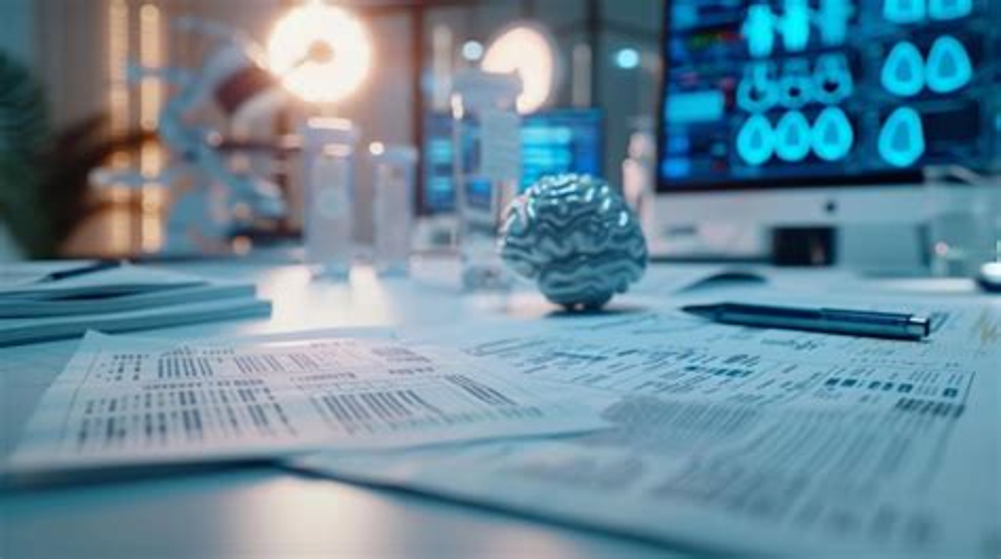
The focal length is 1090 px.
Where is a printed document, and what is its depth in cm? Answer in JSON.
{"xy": [275, 401], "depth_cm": 43.6}
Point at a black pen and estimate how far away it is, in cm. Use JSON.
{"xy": [818, 319], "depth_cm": 59.1}
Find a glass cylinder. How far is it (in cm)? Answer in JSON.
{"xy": [484, 169], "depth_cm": 80.0}
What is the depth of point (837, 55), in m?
0.909
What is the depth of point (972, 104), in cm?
85.3
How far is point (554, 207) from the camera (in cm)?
66.5
